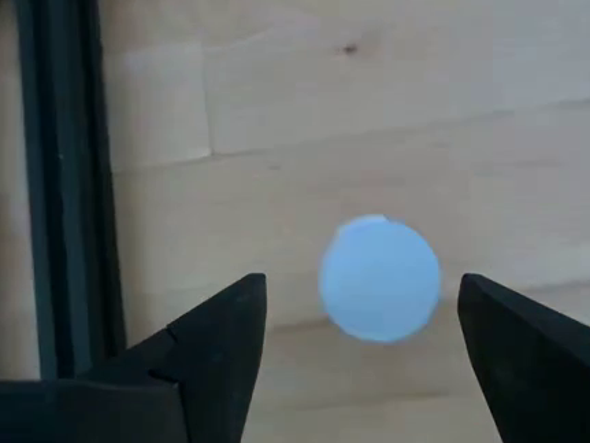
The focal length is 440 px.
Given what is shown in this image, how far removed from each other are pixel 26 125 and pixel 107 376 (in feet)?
0.480

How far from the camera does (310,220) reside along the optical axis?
0.178m

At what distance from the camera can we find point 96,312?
17.2 cm

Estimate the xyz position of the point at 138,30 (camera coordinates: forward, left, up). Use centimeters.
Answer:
(18.7, 6.4, 7.9)

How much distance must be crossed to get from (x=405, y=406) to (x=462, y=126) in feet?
0.370

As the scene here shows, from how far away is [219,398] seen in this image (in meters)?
0.076

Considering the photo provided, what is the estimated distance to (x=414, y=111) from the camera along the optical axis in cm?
17.5

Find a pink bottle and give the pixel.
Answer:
(378, 277)

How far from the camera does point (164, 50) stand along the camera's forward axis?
0.610ft

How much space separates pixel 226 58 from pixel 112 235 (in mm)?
85

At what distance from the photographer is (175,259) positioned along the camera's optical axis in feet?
0.599

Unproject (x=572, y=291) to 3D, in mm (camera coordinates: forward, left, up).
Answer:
(166, -109, -27)

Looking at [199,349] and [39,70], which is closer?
[199,349]

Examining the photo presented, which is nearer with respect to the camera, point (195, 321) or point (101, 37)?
point (195, 321)

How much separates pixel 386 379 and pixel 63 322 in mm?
126

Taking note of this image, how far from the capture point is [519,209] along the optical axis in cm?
17.0

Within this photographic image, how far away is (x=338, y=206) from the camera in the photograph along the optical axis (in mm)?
177

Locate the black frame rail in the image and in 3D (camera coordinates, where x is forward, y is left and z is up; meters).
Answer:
(65, 178), at (0.174, 0.088, 0.016)
